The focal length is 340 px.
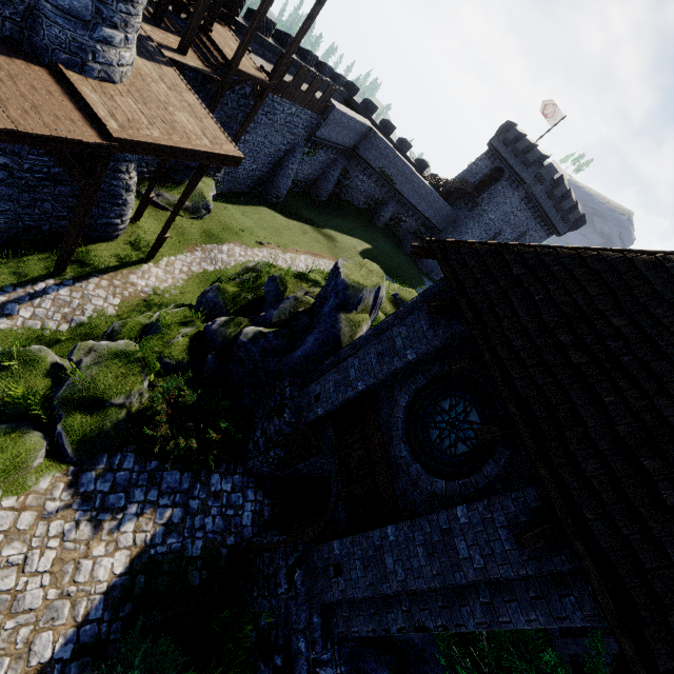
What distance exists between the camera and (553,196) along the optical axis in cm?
3700

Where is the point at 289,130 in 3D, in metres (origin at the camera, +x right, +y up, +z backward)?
(-3.55, 15.32, -24.95)

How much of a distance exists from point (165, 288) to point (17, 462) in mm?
8833

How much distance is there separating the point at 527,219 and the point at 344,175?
2246cm

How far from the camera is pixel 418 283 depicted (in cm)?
3847

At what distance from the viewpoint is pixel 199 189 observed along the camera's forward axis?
19250 mm

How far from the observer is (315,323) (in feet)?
33.3

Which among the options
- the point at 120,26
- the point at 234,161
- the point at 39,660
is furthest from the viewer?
the point at 234,161

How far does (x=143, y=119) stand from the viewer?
387 inches

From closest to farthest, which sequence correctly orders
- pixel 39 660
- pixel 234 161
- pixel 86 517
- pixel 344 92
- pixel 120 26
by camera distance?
pixel 39 660 < pixel 86 517 < pixel 120 26 < pixel 234 161 < pixel 344 92

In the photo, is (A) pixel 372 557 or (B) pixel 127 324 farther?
(B) pixel 127 324

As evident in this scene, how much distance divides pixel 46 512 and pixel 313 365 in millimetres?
6661

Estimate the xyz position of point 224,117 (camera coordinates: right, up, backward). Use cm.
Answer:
(-656, 1284, -1970)

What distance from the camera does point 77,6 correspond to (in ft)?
26.7

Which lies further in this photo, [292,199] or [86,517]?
[292,199]

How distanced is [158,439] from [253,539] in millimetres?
3526

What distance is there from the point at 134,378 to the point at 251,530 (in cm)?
503

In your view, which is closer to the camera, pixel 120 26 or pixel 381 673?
pixel 381 673

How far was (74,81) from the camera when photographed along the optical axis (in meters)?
8.59

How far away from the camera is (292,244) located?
25.0 metres

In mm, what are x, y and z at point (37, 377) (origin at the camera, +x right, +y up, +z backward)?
(-7328, -992, -8242)

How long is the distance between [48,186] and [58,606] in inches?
457

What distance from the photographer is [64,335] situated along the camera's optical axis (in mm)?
10828
